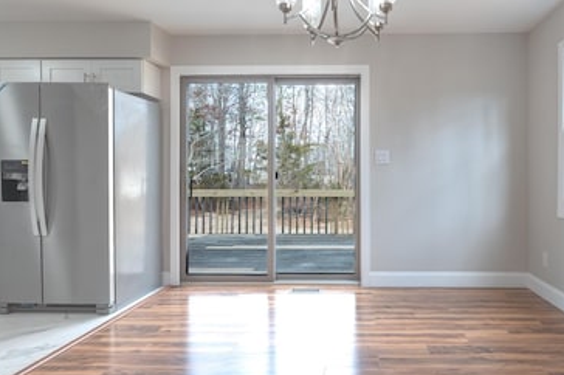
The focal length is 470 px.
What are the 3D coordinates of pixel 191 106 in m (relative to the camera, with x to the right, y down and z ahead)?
(-0.88, -0.83, 4.98)

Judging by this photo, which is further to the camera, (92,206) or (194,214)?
(194,214)

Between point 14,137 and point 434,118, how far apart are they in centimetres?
356

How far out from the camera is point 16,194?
4.08m

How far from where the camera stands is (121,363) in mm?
2926

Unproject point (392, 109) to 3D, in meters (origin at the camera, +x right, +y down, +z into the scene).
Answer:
(1.09, -0.76, 4.49)

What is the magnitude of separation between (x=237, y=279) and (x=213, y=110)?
1718 mm

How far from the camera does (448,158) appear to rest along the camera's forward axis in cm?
438

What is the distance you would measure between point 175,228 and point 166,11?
201 centimetres

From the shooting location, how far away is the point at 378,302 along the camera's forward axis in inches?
157

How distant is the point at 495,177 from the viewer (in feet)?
14.2

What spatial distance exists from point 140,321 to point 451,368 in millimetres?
2325

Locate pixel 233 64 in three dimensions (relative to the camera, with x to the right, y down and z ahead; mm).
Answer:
(-449, -1205, 4742)

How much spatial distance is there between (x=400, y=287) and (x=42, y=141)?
129 inches

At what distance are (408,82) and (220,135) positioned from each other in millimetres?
1945

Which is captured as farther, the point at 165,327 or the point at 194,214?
the point at 194,214

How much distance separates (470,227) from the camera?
437 cm

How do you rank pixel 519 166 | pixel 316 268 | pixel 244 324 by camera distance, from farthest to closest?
1. pixel 316 268
2. pixel 519 166
3. pixel 244 324

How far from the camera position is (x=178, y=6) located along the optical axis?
13.2 feet

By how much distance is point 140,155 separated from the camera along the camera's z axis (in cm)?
444

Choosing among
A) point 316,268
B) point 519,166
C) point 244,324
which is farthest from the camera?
point 316,268

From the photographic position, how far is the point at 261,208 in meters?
4.87

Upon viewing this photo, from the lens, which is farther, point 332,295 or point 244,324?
point 332,295
